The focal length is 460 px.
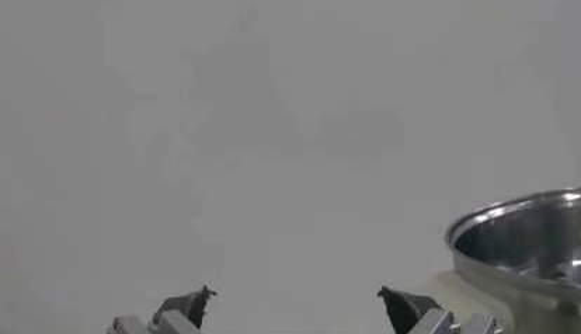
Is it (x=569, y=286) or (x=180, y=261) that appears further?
(x=180, y=261)

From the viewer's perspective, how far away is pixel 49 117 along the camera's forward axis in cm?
58.2

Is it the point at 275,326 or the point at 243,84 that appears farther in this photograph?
the point at 275,326

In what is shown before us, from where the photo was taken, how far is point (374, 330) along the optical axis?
2.254ft

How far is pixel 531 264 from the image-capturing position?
0.420 metres

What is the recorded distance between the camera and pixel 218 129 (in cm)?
61.4

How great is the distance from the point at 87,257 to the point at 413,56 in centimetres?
51.9

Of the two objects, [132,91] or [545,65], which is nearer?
[132,91]

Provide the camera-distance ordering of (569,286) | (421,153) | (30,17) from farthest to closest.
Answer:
(421,153), (30,17), (569,286)

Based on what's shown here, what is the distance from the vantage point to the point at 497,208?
1.388 feet

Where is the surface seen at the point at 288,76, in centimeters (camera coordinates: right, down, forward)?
(-0.3, -11.9, 61.8)

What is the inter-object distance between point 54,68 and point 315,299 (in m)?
0.470

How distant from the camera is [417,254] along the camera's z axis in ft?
2.222

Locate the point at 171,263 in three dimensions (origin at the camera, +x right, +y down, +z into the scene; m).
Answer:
(-0.165, 0.134, 0.629)

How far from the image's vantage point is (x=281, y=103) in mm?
620

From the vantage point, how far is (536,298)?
259mm

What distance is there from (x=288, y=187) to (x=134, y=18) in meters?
0.294

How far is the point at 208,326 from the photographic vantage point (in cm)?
65.0

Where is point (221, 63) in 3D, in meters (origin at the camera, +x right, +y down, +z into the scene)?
(-0.091, -0.133, 0.603)

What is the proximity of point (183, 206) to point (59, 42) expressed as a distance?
0.259 m

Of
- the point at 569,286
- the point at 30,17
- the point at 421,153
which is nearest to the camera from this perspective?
the point at 569,286

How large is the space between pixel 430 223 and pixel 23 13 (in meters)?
0.607

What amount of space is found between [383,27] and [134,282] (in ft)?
1.592
